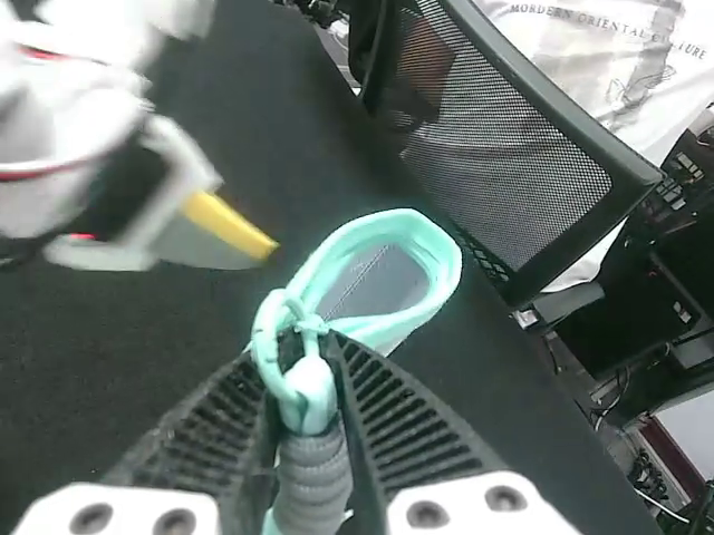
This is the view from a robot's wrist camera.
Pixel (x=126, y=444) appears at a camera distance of 301 millimetres.
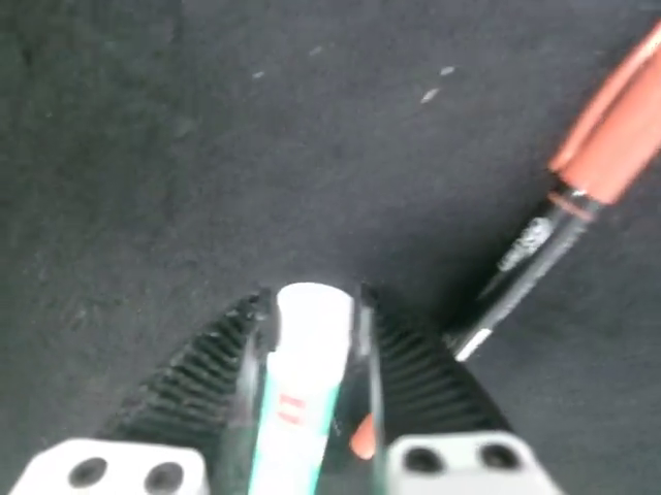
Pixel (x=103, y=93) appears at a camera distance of 105 millimetres.
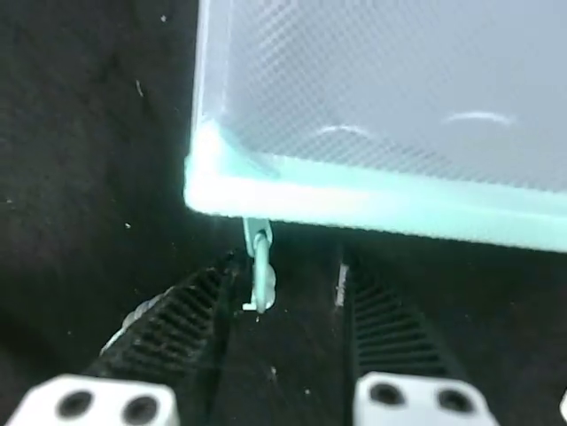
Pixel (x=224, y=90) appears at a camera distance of 115 millimetres.
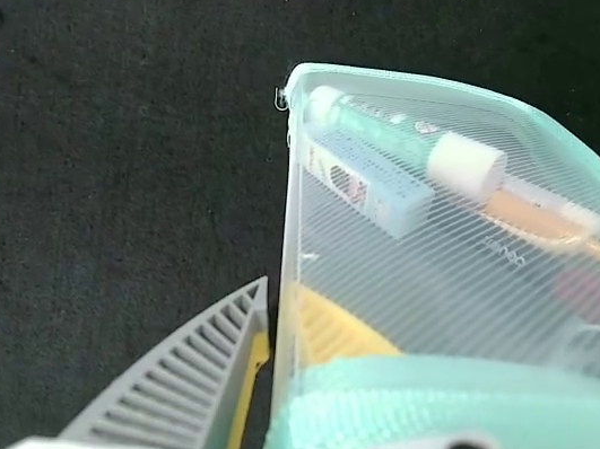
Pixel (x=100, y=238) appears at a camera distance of 248 millimetres.
